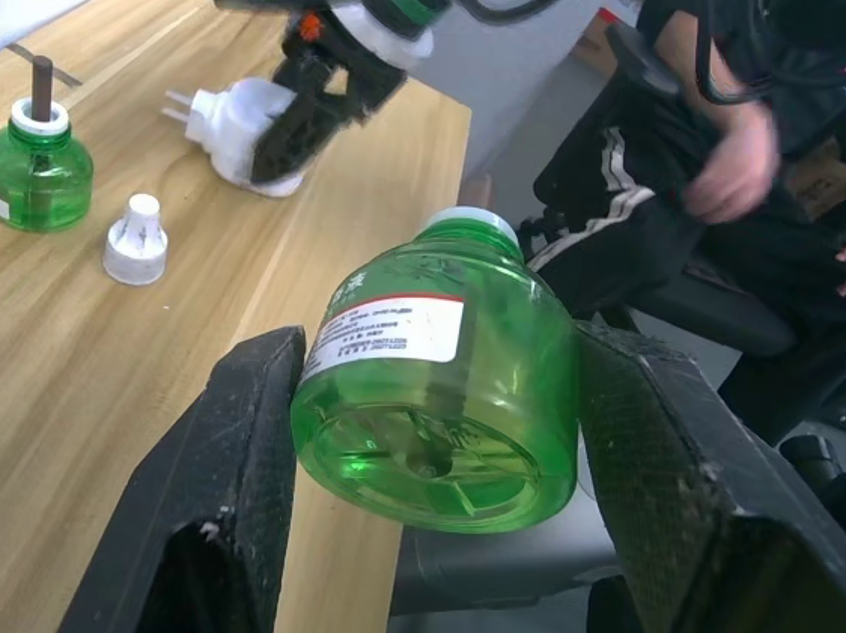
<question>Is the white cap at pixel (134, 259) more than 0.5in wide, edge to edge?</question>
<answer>yes</answer>
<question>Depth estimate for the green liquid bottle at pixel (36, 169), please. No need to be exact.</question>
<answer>10in</answer>
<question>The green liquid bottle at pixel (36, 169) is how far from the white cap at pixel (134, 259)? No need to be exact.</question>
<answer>2in</answer>
